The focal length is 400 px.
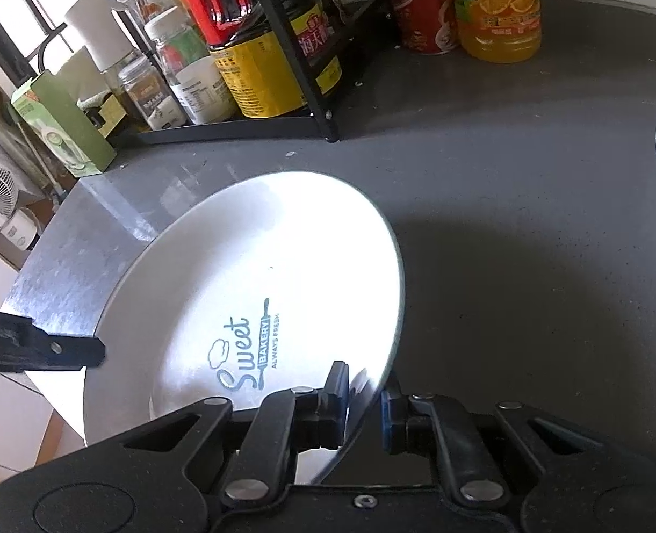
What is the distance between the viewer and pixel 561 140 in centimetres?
24.7

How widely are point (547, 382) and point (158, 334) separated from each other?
22.0cm

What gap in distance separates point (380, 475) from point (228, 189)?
0.174 meters

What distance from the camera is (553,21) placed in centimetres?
30.3

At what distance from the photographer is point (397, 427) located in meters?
0.091

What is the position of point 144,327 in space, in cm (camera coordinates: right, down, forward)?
(-11.2, 3.6, 22.2)

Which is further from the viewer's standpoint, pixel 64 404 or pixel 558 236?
pixel 64 404

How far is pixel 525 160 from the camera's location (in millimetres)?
248

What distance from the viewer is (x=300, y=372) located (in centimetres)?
18.1

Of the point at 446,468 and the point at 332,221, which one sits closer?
the point at 446,468

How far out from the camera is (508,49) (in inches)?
11.70

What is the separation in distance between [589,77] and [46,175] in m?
1.606

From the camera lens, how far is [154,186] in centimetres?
39.0

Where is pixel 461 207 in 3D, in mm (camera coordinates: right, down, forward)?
(85, -39, 245)

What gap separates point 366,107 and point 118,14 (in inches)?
12.64

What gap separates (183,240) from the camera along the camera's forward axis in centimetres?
23.2

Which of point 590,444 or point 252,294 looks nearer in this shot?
point 590,444

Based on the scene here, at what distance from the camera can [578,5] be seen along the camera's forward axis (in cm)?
27.4

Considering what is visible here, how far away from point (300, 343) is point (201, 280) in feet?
0.273

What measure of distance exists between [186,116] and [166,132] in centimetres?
3.3

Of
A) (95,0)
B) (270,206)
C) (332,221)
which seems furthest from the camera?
(95,0)

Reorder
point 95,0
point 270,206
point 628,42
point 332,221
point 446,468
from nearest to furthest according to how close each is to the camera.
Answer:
1. point 446,468
2. point 332,221
3. point 270,206
4. point 628,42
5. point 95,0

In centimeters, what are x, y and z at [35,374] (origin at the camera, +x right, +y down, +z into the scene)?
(-30.2, 10.5, 31.6)
